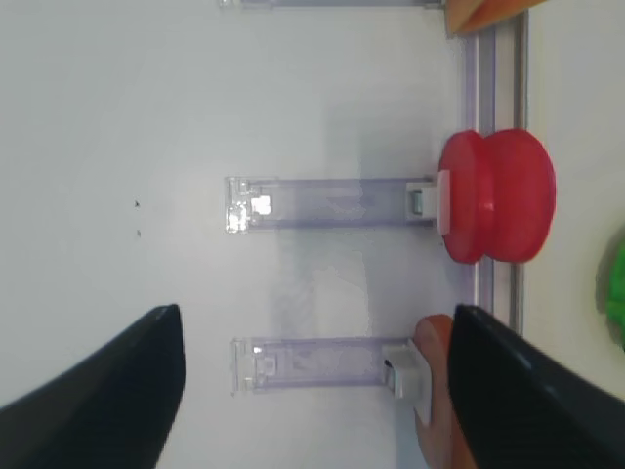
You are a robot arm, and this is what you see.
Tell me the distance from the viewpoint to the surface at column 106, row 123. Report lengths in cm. about 33.2 cm
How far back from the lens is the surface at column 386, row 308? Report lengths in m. about 0.345 m
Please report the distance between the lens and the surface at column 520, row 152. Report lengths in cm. about 27.1 cm
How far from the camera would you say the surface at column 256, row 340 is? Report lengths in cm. about 34.3 cm
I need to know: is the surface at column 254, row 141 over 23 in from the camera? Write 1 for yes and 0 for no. 0
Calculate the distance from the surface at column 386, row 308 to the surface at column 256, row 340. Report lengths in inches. about 3.8 in
